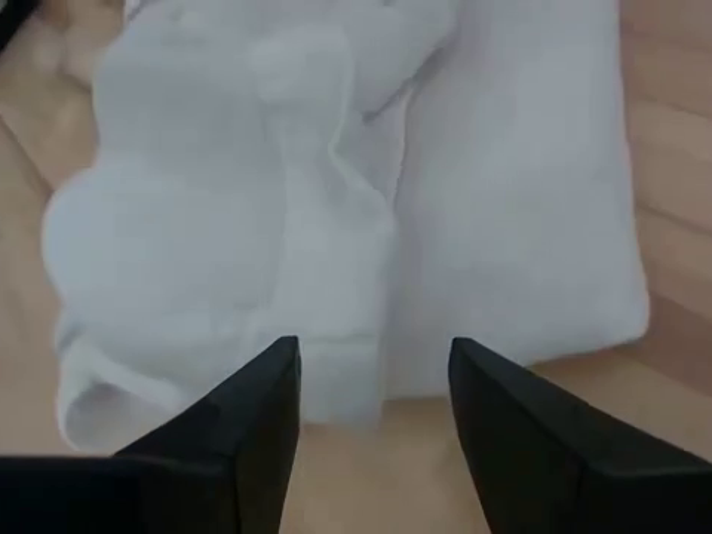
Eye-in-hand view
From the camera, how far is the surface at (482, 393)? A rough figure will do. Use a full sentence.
From where the picture was taken, the surface at (482, 393) is about 9 cm away.
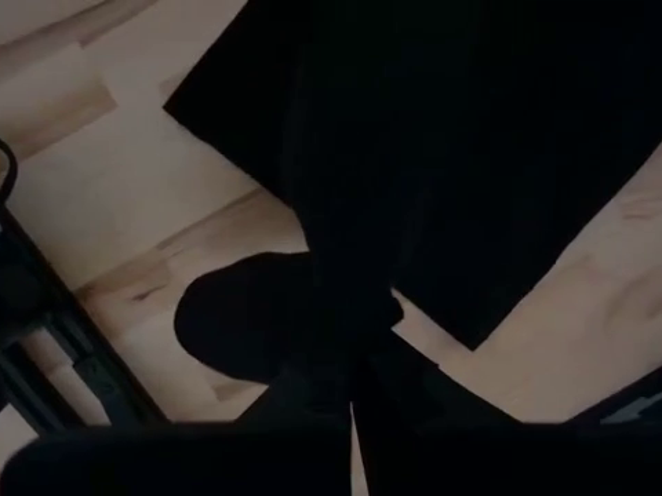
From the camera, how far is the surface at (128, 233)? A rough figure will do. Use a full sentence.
From where the picture was taken, the surface at (128, 233) is about 32 cm away.
